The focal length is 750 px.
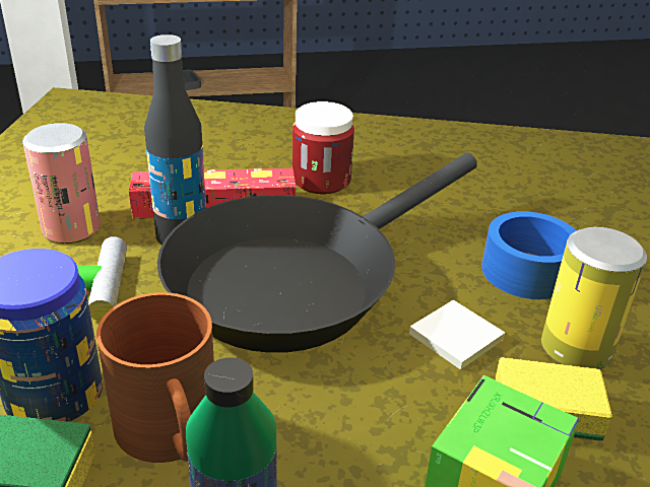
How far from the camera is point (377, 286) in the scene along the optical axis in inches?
29.82

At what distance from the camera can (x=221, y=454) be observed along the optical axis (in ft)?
1.509

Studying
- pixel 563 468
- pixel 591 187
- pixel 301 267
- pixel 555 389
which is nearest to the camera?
pixel 563 468

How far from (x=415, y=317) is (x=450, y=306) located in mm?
36

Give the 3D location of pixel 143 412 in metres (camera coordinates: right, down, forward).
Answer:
(-0.137, 0.128, 0.562)

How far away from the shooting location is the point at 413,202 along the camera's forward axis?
84.8cm

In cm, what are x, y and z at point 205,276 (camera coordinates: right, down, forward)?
(-12.7, 3.5, 79.2)

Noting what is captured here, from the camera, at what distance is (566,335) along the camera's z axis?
0.685 meters

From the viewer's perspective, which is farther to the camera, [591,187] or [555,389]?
[591,187]

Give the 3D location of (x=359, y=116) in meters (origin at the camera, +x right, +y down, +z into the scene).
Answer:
(0.052, -0.195, 1.148)

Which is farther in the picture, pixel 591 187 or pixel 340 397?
pixel 591 187

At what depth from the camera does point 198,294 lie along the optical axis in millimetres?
766

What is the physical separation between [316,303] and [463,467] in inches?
10.72

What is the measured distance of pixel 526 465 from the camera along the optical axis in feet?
1.734

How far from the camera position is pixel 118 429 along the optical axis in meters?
0.590

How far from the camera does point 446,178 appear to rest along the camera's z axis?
869 mm

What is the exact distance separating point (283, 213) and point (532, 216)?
277mm

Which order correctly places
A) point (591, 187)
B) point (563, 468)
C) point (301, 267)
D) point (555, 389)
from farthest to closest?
1. point (591, 187)
2. point (301, 267)
3. point (555, 389)
4. point (563, 468)

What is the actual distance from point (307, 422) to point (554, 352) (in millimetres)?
244

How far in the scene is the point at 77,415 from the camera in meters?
0.620

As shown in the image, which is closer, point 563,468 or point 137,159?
point 563,468

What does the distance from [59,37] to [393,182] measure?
4.411ft

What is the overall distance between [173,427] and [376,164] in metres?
0.544
